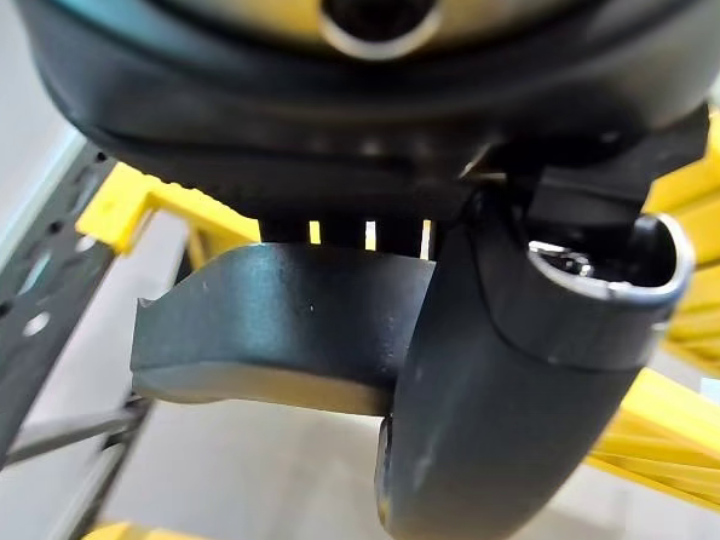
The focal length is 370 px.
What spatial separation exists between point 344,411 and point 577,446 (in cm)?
5.4

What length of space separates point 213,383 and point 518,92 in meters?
0.097

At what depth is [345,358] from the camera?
8.9cm

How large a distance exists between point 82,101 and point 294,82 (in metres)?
0.032

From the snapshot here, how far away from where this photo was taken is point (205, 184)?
0.067m

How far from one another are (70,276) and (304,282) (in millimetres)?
293

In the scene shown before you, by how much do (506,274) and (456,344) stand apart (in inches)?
0.67

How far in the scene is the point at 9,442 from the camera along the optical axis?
0.244 m

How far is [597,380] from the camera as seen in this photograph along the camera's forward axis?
2.34 inches

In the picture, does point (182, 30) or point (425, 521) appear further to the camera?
point (425, 521)

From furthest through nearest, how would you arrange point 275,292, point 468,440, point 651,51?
point 275,292 → point 468,440 → point 651,51

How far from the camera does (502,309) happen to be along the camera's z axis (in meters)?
0.061

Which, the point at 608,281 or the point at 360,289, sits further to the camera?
the point at 360,289

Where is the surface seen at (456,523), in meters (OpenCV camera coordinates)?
(0.022, 0.058, 0.080)

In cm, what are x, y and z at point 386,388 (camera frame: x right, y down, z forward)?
(0.6, 2.8, 8.6)

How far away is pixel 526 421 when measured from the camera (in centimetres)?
6.5

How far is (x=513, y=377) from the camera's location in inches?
2.43

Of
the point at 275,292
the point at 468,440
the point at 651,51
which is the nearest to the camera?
the point at 651,51

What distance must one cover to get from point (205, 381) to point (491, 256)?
0.084 m

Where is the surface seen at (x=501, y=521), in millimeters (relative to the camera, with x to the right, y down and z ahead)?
(31, 55, 76)

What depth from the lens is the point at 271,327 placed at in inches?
3.64

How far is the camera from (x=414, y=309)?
0.091 meters

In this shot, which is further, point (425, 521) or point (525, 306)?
point (425, 521)
